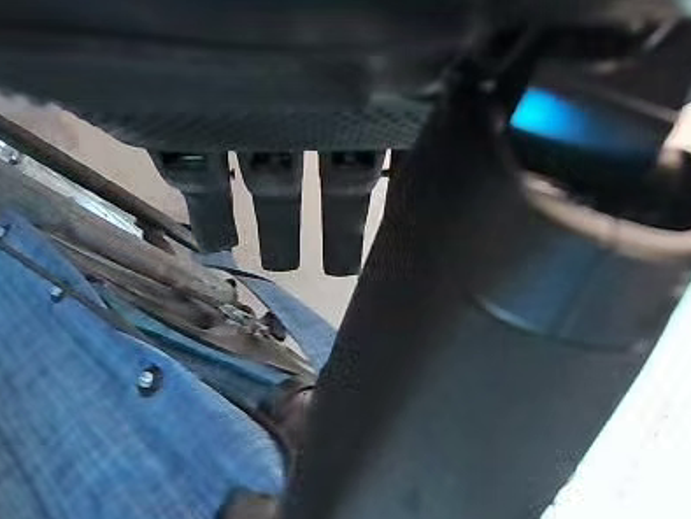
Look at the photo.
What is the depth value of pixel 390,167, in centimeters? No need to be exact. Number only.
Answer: 12
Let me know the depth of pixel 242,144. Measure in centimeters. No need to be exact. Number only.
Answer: 8
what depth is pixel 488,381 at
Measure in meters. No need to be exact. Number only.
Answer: 0.05
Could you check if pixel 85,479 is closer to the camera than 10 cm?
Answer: No
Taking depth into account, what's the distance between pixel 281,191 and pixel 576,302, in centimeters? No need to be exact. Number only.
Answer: 10
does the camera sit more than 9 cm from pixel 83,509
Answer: Yes
